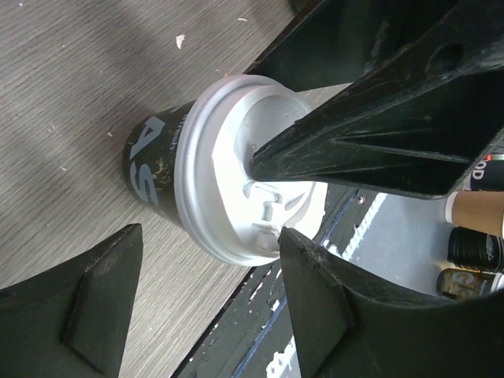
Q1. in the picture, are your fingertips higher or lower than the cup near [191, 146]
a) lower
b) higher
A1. a) lower

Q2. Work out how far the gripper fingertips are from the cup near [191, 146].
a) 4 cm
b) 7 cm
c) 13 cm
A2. a) 4 cm

